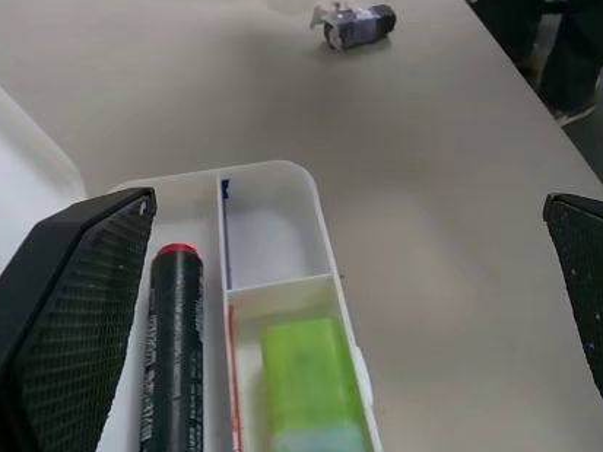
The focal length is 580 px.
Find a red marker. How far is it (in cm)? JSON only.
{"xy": [178, 390], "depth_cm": 18.1}
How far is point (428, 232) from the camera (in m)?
0.231
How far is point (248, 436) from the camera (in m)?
0.179
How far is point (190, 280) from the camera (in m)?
0.214
